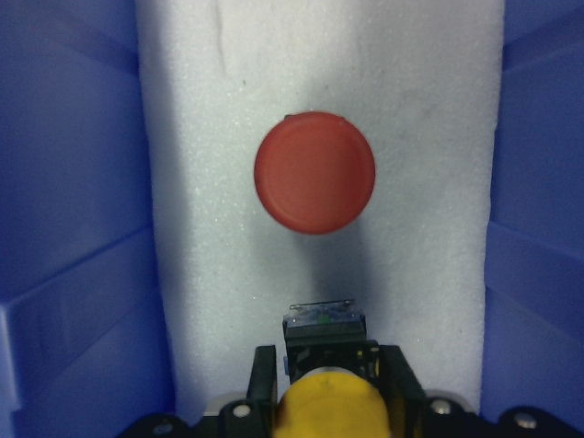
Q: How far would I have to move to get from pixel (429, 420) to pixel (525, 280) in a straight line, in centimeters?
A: ~10.5 cm
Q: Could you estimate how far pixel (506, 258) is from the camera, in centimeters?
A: Roughly 19.8 cm.
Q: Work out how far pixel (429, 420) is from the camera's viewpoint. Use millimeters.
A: It's roughly 106 mm from the lens.
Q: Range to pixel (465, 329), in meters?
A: Approximately 0.224 m.
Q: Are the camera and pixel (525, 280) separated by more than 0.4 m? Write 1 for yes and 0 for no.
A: 0
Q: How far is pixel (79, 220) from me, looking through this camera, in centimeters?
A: About 15.3 cm.
